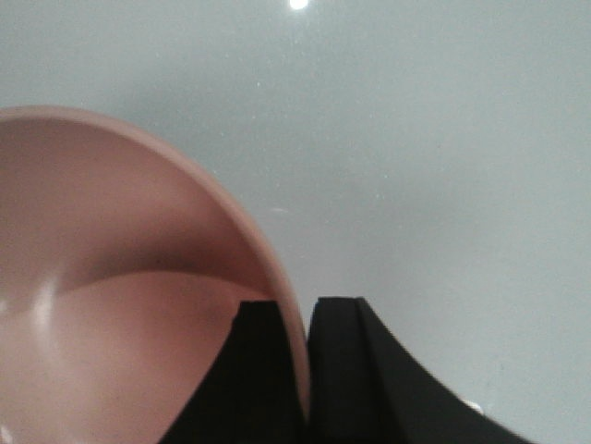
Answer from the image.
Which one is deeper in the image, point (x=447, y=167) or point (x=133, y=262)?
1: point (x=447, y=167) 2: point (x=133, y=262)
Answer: 1
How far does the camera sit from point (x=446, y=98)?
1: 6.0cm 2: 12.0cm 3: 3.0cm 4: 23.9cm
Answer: 4
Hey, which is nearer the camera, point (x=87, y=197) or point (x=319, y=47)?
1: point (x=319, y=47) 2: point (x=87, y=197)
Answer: 2
